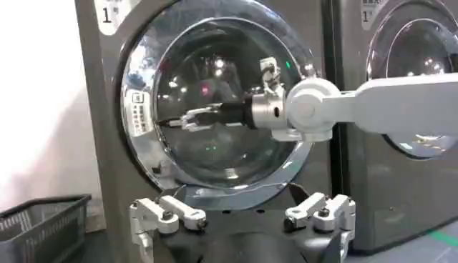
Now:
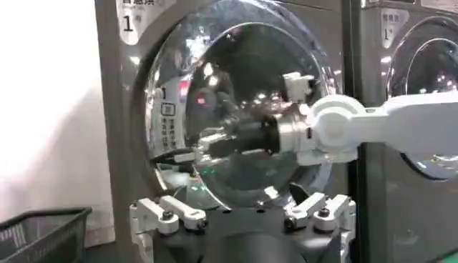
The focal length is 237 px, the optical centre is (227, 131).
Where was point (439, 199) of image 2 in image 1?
[421, 177]
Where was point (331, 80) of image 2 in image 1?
[309, 64]
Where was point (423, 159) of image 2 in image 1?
[405, 139]
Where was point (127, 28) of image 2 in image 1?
[106, 20]
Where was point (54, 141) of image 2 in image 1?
[53, 133]
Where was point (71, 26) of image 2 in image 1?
[63, 20]
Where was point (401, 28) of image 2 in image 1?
[381, 10]
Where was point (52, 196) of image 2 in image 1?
[54, 185]
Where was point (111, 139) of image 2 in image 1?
[97, 125]
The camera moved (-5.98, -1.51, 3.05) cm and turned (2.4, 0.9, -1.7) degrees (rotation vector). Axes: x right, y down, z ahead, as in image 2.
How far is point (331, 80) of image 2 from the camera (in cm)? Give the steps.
In image 1: (309, 64)
Lens distortion: small
With the camera's turn undone = (309, 64) rotated by (-2.4, -0.9, 1.7) degrees = (306, 77)
Shift in x = 306 - 331 = -25 px
Pixels from centre = 306 - 227 = 79 px
Depth = (focal length * move right - pixels from centre * move ahead) / shift = (237 * (-5.98) - 79 * 3.05) / (-25) = (-1417.26 - 240.95) / (-25) = -1658.21 / (-25) = 66.3 cm
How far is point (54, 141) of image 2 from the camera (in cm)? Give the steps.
In image 1: (53, 133)
Lens distortion: small
With the camera's turn undone = (53, 133) rotated by (-2.4, -0.9, 1.7) degrees = (47, 138)
Shift in x = 47 - 54 = -7 px, too small to triangulate
Depth: about 117.2 cm
